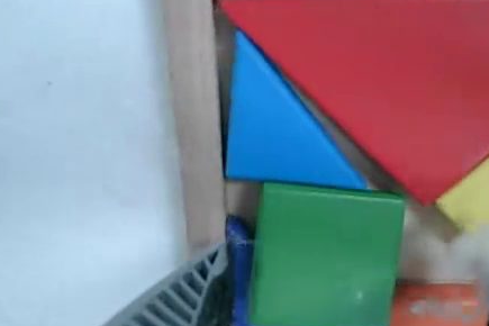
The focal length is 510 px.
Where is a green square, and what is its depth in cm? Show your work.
Location: (327, 243)
Opposite edges: (254, 253), (397, 266)
Span in pixels = √((397 - 254)² + (266 - 253)²) = 144 px
Actual span ≈ 3.5 cm
Depth = focal length · actual span / span in pixels = 510 · 3.5 / 144 = 12.4 cm
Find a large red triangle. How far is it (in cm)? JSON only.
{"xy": [429, 80], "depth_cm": 11.5}
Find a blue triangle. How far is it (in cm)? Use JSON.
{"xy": [278, 143], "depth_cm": 12.2}
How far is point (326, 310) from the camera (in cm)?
12.6
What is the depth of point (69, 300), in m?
0.147
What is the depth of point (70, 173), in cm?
13.2
